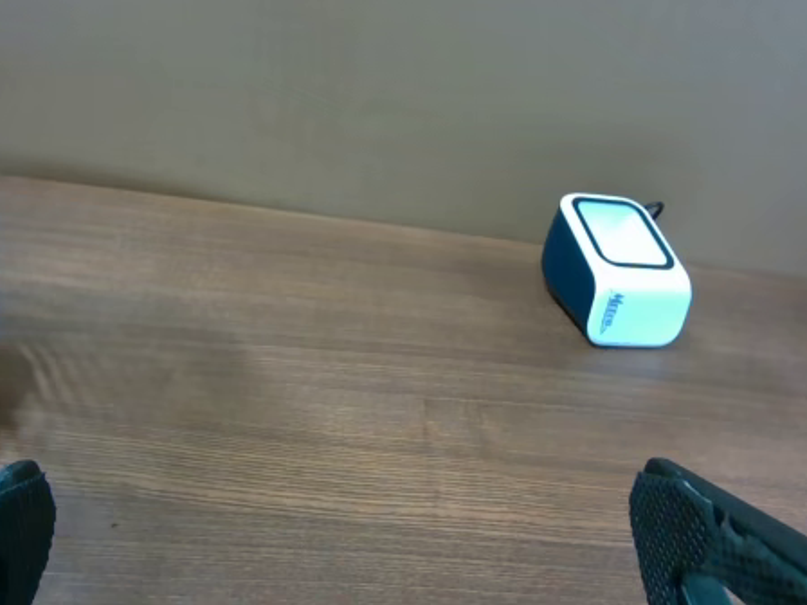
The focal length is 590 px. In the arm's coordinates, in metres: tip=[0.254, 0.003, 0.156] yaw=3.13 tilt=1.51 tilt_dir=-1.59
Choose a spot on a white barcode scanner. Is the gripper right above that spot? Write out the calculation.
White barcode scanner: pixel (618, 283)
Where the gripper would land: below the picture
Error right in the picture ≈ 0.231 m
Error up in the picture ≈ 0.332 m
Picture right, in the arm's axes = (cos(yaw), sin(yaw)) = (cos(3.13), sin(3.13)) = (-1.000, 0.012)
Picture up, in the arm's axes = (-sin(yaw), cos(yaw)) = (-0.012, -1.000)
Move = error right × picture right + error up × picture up = 0.231 × (-1.000, 0.012) + 0.332 × (-0.012, -1.000) = (-0.235, -0.329) m
Target = tip + move = (0.254, 0.003) + (-0.235, -0.329) = (0.019, -0.326) m
Length of the move = √((-0.235)² + (-0.329)²) = 0.404 m
Lined up (within 0.02 m)? 0.404 ≥ 0.02, so no
